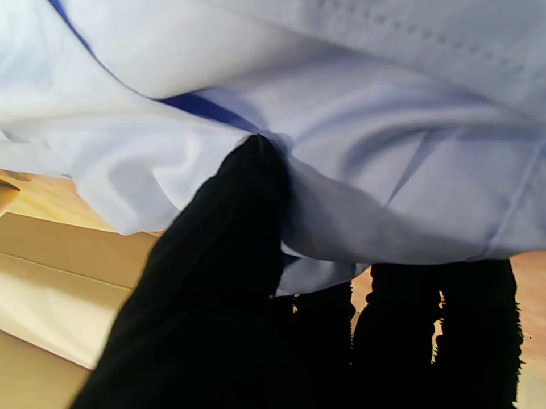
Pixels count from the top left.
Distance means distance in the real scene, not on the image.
How far from the point at 38,315 is the point at 59,385?
0.088 m.
Depth reading at the point at 6,227?
0.471 m.
Compare the depth of the point at 60,234 and the point at 38,315. Which is farther?
The point at 60,234.
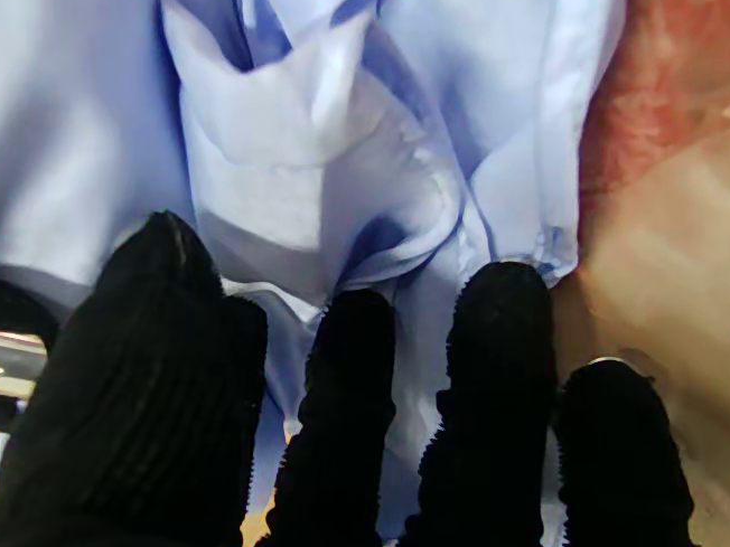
How far from the point at 494,388 is the point at 156,380?
0.064 m.
Depth reading at the point at 156,380?
0.065 m.
